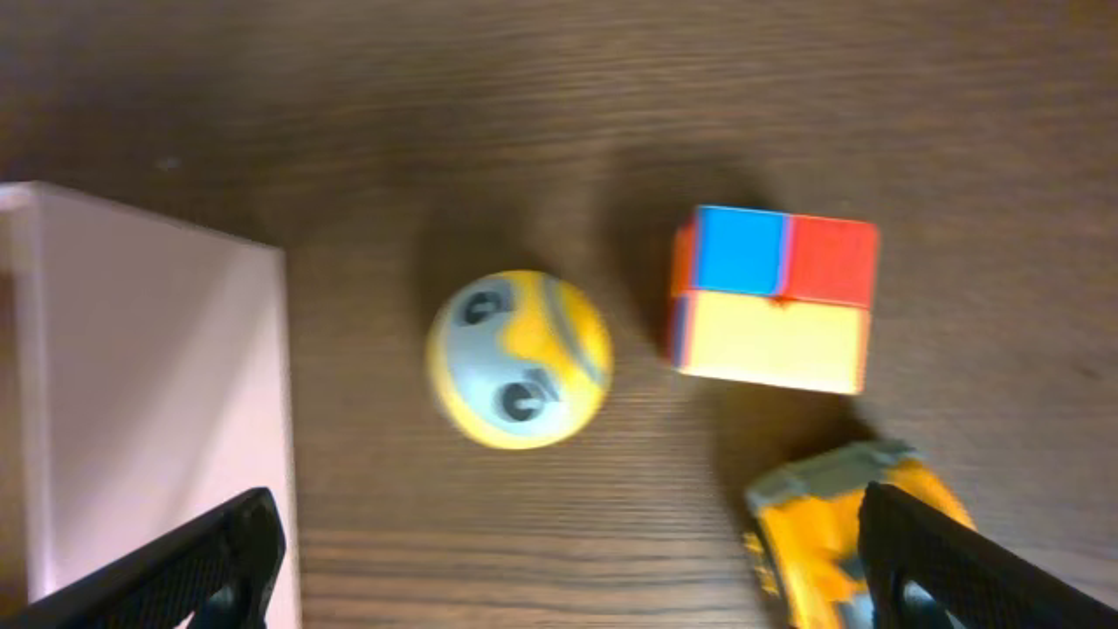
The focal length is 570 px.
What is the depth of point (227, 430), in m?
0.183
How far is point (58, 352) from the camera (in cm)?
12.8
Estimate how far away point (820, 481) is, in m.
0.179
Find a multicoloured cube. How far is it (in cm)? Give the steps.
Location: (771, 268)
Endpoints: (760, 381), (780, 213)
Size in the image = sqrt((780 - 760)^2 + (381 - 213)^2) = 169 px
Real size: about 4.9 cm
Distance from the camera = focal length * real size / size in the image = 570 * 4.9 / 169 = 16.5 cm
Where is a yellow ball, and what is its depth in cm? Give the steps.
Location: (517, 341)
Endpoints: (433, 388), (607, 330)
Size in the image = sqrt((607 - 433)^2 + (388 - 330)^2) = 183 px
Real size: about 5.7 cm
Distance from the camera = focal length * real size / size in the image = 570 * 5.7 / 183 = 17.8 cm
